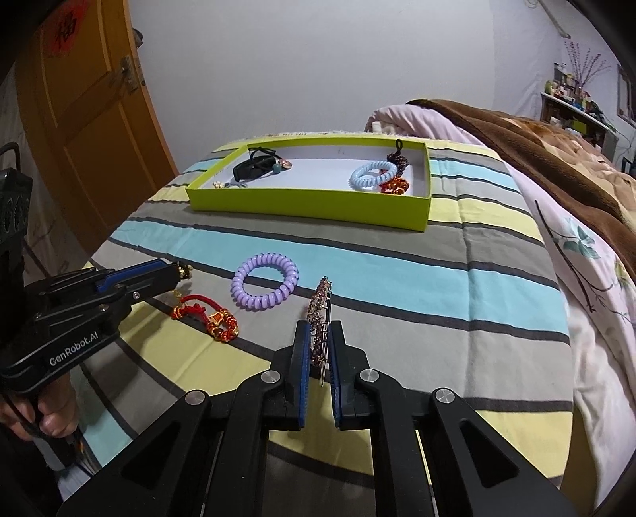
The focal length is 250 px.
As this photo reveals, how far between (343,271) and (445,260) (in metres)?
0.080

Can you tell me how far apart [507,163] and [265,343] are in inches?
22.71

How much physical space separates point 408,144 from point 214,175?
0.266 m

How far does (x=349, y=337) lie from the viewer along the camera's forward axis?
144 mm

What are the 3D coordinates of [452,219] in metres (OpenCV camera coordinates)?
(0.127, -0.044, 0.200)

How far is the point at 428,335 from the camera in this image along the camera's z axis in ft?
0.442

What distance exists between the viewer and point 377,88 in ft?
3.405

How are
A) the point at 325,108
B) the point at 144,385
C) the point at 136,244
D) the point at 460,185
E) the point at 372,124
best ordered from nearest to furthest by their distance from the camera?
the point at 144,385 < the point at 460,185 < the point at 136,244 < the point at 372,124 < the point at 325,108

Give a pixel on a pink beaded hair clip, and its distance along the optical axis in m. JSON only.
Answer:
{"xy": [319, 306], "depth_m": 0.141}

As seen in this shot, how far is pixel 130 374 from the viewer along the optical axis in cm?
13.7

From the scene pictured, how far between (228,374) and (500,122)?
0.770m

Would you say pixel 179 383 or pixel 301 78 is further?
pixel 301 78

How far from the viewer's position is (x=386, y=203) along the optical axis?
18.9 centimetres

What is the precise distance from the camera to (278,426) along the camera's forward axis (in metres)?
0.062

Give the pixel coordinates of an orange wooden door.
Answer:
[91, 111]

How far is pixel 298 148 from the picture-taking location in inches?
13.14

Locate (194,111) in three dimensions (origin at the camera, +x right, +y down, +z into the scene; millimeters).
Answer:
(-652, -832, 990)

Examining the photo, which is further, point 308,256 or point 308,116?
point 308,116

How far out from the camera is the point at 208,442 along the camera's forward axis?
0.169 ft
